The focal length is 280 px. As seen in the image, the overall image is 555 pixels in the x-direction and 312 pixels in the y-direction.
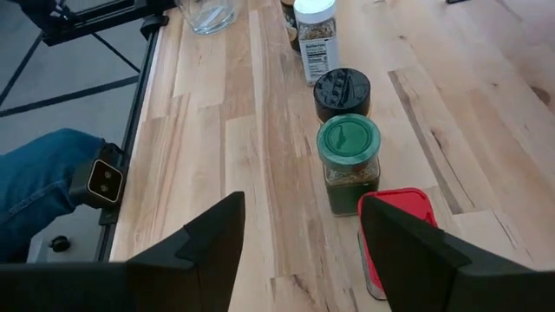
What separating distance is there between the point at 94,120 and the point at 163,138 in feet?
5.479

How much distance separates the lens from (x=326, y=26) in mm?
298

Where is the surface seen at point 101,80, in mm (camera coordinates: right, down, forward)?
(-1244, -547, 1948)

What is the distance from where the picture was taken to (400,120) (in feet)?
1.057

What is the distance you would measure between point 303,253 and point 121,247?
8.30 inches

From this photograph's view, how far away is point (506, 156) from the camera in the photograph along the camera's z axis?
0.899 feet

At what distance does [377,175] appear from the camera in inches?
8.39

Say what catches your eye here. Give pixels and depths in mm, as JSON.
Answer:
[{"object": "red paprika tin", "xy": [411, 202], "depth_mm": 192}]

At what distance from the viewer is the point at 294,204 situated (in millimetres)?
299

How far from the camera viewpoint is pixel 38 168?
32.3 centimetres

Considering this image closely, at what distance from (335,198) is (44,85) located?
2658mm

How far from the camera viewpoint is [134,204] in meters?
0.348

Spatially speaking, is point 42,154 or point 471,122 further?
point 42,154

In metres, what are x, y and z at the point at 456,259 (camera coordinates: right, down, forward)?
(0.039, 0.022, 0.061)

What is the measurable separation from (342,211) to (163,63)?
1.344 ft

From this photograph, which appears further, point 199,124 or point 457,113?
point 199,124

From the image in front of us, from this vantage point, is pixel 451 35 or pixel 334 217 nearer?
pixel 334 217

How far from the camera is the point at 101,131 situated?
166.3 centimetres
